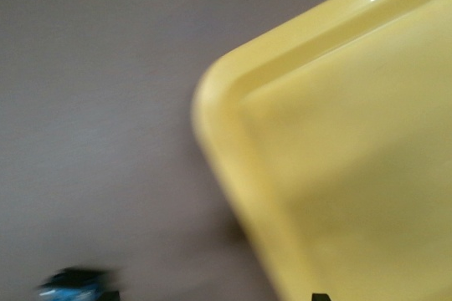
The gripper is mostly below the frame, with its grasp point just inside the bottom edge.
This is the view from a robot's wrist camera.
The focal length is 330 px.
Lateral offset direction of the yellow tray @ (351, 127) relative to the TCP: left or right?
Right
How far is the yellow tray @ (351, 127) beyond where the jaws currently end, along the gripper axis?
Approximately 0.061m
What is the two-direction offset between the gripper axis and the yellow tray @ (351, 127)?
0.085m to the right, then 0.090m up
